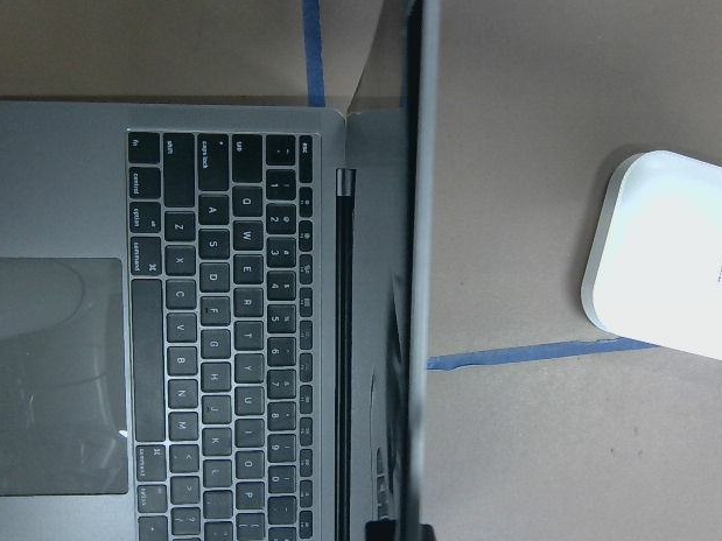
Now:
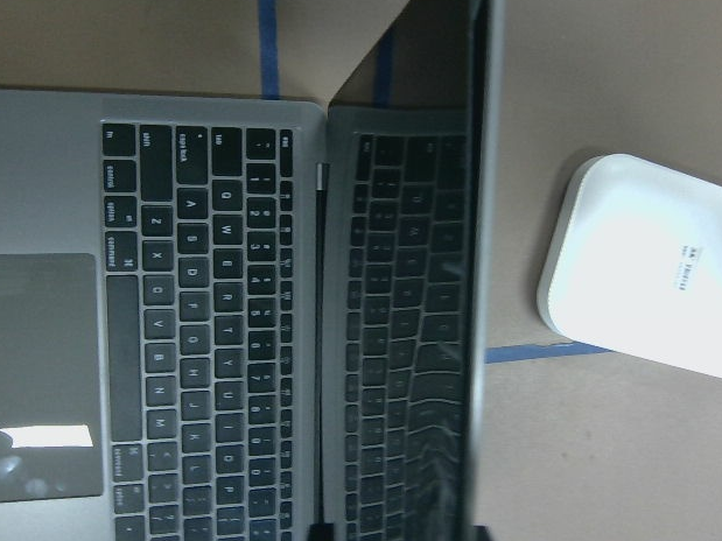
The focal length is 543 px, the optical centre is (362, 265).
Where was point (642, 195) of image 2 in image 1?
[684, 190]
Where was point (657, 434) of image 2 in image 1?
[704, 428]
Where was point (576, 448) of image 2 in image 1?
[623, 443]
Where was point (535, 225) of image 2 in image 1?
[577, 223]
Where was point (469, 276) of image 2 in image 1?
moved
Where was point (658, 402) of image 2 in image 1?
[705, 397]
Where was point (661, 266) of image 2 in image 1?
[705, 260]
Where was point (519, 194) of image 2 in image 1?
[560, 192]
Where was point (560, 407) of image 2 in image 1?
[606, 402]
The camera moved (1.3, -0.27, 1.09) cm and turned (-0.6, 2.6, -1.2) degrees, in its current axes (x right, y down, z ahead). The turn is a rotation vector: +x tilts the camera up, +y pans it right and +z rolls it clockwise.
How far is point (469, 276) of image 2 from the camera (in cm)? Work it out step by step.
Same point in image 1: it moved, so can't triangulate
Estimated depth ≈ 12.5 cm
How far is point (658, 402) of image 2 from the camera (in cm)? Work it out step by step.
Same point in image 1: (705, 397)
Lens distortion: small
With the camera's turn undone = (705, 397) rotated by (0.6, -2.6, 1.2) degrees = (668, 394)
Shift in x = 668 - 658 = 10 px
Pixels from centre = 668 - 362 = 306 px
Depth = (focal length * move right - pixels from centre * move ahead) / shift = (543 * 1.3 - 306 * 1.09) / 10 = (705.9 - 333.54) / 10 = 372.36 / 10 = 37.2 cm
